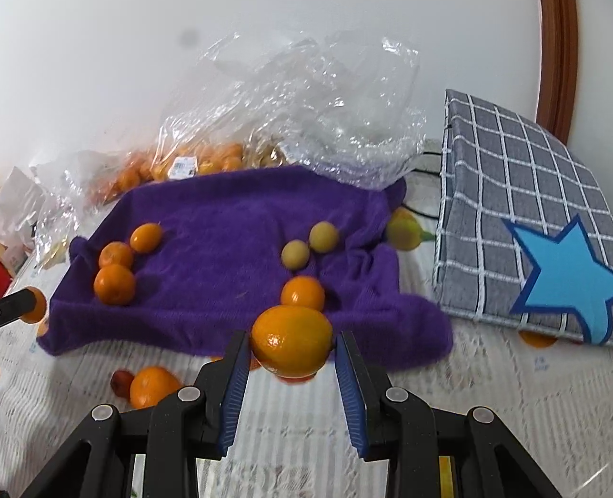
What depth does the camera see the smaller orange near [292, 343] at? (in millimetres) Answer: 109
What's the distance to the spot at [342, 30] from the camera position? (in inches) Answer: 14.4
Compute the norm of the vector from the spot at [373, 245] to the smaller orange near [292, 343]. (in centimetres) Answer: 15.8
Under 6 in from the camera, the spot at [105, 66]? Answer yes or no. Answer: No.
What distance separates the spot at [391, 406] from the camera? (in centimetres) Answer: 7.1
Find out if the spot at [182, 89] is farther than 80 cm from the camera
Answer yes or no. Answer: No.
